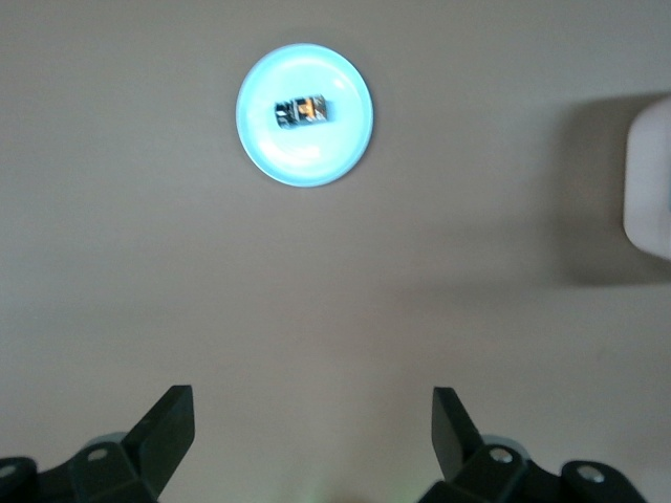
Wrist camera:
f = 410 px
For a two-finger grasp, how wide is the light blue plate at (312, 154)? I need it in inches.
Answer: 7.4 inches
